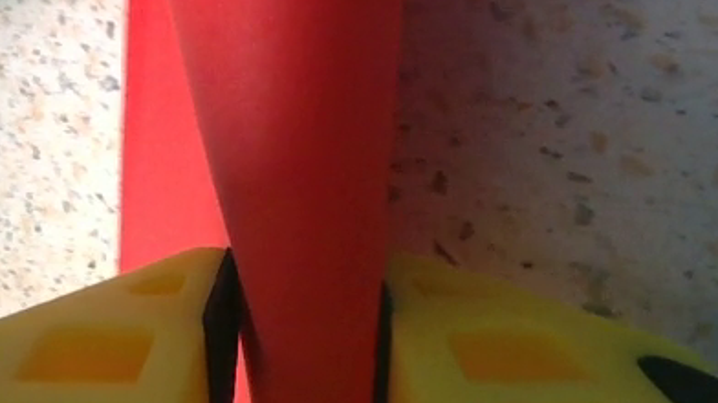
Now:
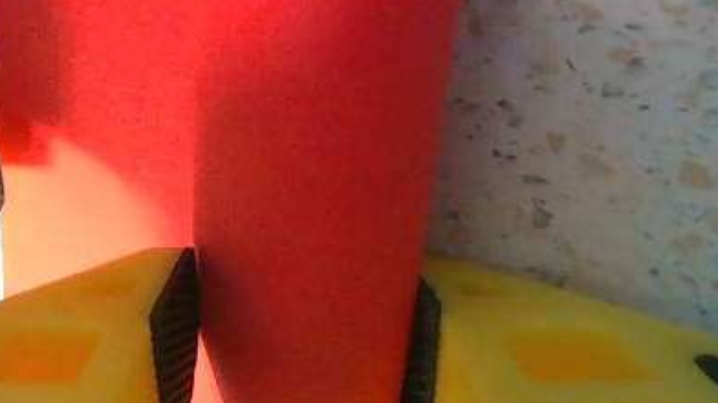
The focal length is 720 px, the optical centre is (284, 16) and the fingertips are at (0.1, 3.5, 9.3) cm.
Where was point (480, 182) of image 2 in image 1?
[529, 178]
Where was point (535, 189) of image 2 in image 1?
[579, 187]
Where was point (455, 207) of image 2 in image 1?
[506, 201]
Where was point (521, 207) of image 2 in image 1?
[565, 204]
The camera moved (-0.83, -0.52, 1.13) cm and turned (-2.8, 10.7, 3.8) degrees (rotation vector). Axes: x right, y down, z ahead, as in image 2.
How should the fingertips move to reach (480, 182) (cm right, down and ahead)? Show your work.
Match in image 1: (529, 178)
Lens distortion: small
Without the rotation = (529, 178) rotated by (2.8, -10.7, -3.8) degrees = (393, 124)
Parallax in x = 393 - 480 = -87 px
Pixels from centre = 393 - 284 = 109 px
Depth = (focal length * move right - pixels from centre * move ahead) / parallax = (720 * (-0.83) - 109 * 1.13) / (-87) = (-597.6 - 123.17) / (-87) = -720.77 / (-87) = 8.3 cm
Right of the camera = (x - centre x) * depth / focal length = (480 - 284) * 8.3 / 720 = 2.3 cm
Down from the camera = (y - centre y) * depth / focal length = (182 - 16) * 8.3 / 720 = 1.9 cm
Offset = (right, down, depth) - fingertips = (2.3, 1.9, 8.3) - (0.1, 3.5, 9.3) = (2.2, -1.6, -1.0) cm
Would the fingertips close on that exact spot? maybe
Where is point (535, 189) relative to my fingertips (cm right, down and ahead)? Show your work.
Match in image 1: (579, 187)
Lens distortion: small
Without the rotation = (579, 187) rotated by (2.8, -10.7, -3.8) degrees = (438, 127)
Parallax in x = 438 - 535 = -97 px
Pixels from centre = 438 - 284 = 154 px
Depth = (focal length * move right - pixels from centre * move ahead) / parallax = (720 * (-0.83) - 154 * 1.13) / (-97) = (-597.6 - 174.02) / (-97) = -771.62 / (-97) = 8.0 cm
Right of the camera = (x - centre x) * depth / focal length = (535 - 284) * 8.0 / 720 = 2.8 cm
Down from the camera = (y - centre y) * depth / focal length = (189 - 16) * 8.0 / 720 = 1.9 cm
Offset = (right, down, depth) - fingertips = (2.8, 1.9, 8.0) - (0.1, 3.5, 9.3) = (2.7, -1.6, -1.3) cm
Would the fingertips close on that exact spot? no
